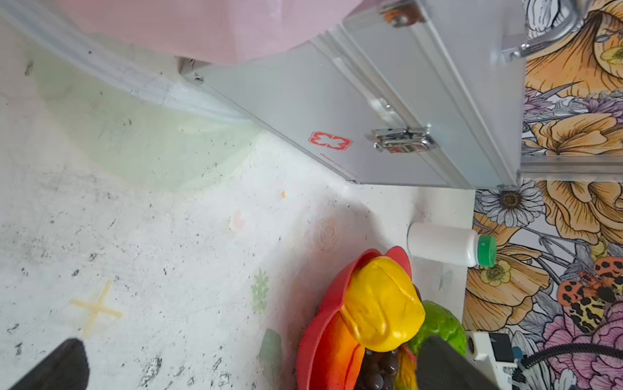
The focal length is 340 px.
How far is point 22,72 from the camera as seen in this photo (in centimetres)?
14.8

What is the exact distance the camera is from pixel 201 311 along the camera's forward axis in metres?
0.25

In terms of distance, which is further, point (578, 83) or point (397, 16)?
point (578, 83)

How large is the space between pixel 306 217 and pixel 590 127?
0.68 meters

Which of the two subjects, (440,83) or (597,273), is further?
(597,273)

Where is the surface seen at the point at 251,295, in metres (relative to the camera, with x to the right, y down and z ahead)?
(-0.052, 0.078, 0.286)

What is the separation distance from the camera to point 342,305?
317mm

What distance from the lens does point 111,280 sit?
193mm

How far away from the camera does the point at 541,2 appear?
0.49 meters

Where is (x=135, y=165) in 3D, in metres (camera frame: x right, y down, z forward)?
(-0.112, -0.018, 0.199)

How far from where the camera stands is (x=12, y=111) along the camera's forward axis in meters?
0.15

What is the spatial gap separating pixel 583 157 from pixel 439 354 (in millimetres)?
929

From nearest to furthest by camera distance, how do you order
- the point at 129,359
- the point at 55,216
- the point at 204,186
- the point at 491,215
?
the point at 55,216 < the point at 129,359 < the point at 204,186 < the point at 491,215

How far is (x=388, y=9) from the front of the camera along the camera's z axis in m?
0.14

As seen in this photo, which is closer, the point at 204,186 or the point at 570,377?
the point at 204,186

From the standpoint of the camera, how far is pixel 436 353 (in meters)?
0.09

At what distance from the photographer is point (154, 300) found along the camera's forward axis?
216 millimetres

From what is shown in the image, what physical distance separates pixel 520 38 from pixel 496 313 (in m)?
0.73

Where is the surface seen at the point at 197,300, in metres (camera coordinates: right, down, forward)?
(-0.084, 0.071, 0.244)

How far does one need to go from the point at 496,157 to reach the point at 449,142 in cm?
4.3

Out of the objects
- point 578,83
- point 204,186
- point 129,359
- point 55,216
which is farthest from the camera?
point 578,83

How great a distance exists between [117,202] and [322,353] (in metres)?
0.22

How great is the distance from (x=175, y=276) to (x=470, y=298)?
82.2 cm
